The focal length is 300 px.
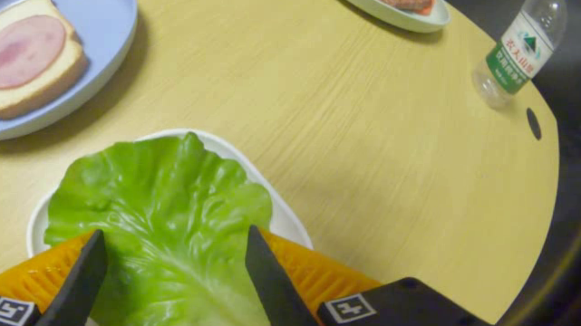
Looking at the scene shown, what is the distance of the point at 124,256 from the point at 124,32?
7.41 inches

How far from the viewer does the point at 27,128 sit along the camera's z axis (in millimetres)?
127

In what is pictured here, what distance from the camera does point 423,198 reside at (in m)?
0.229

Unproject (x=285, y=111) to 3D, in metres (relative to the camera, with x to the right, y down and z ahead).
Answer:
(-0.003, -0.043, 0.221)

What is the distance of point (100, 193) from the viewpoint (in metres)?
0.133

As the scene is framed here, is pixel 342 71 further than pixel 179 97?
Yes

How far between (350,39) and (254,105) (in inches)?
5.56

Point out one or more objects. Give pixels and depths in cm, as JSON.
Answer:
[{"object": "white tray", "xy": [291, 222], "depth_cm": 17.3}, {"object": "blue plate", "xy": [104, 4], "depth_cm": 18.8}, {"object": "lettuce leaf", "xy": [162, 241], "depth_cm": 13.7}]

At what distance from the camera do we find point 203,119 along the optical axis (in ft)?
0.652

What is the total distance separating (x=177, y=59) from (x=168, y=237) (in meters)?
0.162

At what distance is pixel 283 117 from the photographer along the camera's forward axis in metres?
0.219

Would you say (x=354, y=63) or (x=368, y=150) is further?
(x=354, y=63)

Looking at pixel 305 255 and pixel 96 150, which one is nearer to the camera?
pixel 305 255

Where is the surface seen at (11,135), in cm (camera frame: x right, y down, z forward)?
(-17.0, -1.4, 12.4)

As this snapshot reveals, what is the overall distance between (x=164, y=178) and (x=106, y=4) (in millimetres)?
197

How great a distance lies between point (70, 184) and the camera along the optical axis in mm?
128

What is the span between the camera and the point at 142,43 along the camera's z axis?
20.8 cm

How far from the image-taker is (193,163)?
15.4 cm
